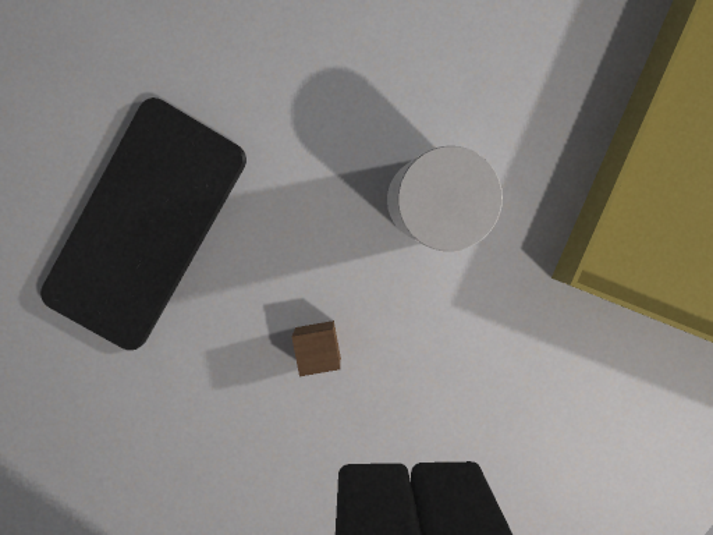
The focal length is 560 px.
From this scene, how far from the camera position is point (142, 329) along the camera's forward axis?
0.377 meters

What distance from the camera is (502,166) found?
377 millimetres

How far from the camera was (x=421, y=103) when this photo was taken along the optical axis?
1.218 feet

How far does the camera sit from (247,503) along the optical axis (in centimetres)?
40.2

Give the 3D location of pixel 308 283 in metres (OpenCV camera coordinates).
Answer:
(-0.033, 0.011, 0.384)

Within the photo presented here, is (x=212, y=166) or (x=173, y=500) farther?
(x=173, y=500)

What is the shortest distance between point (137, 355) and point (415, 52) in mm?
280

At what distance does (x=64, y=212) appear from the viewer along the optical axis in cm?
37.6

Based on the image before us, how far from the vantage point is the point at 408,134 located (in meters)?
0.373

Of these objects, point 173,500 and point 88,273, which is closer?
point 88,273

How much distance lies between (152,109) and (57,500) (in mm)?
284

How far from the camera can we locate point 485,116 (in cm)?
37.3

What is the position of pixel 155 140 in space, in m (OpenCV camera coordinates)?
(-0.131, -0.083, 0.363)

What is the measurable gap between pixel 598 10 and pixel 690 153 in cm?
11.4

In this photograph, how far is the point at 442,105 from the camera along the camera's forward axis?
1.219 ft

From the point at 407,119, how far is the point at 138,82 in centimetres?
17.9

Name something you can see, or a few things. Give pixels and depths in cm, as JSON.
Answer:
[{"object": "cube", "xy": [316, 349], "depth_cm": 36.2}, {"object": "phone", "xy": [142, 225], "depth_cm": 36.9}, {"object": "cylinder", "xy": [446, 198], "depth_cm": 29.9}]
